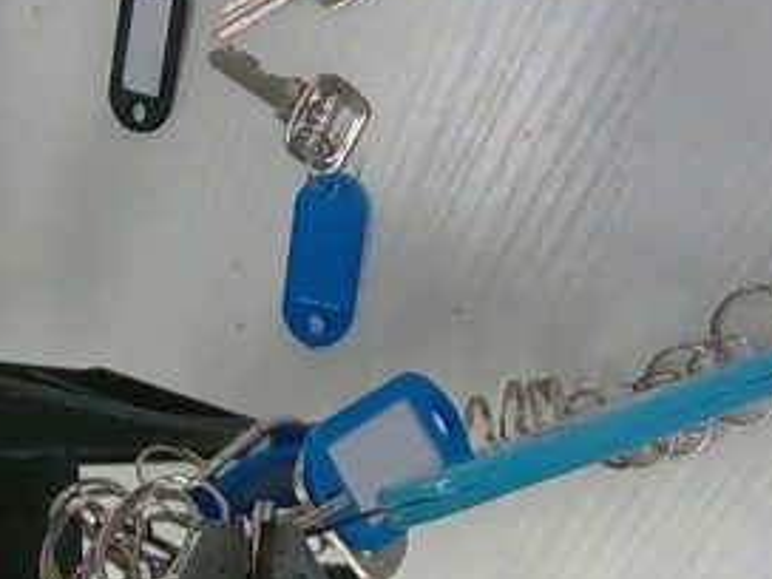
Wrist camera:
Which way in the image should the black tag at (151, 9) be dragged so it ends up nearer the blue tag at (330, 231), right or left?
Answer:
right
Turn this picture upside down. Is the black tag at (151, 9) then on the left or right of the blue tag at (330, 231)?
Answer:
right
